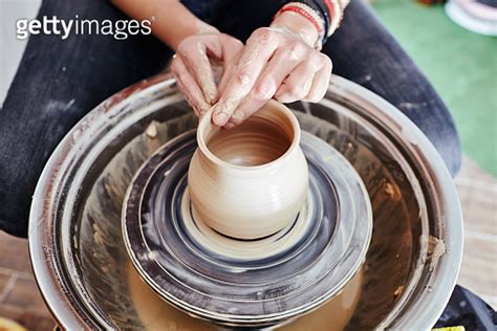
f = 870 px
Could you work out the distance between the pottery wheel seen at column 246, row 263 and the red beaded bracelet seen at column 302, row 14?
341 mm.

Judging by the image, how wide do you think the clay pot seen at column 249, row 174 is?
132 mm.

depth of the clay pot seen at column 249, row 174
922 mm.

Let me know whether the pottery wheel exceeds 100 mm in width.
Yes.

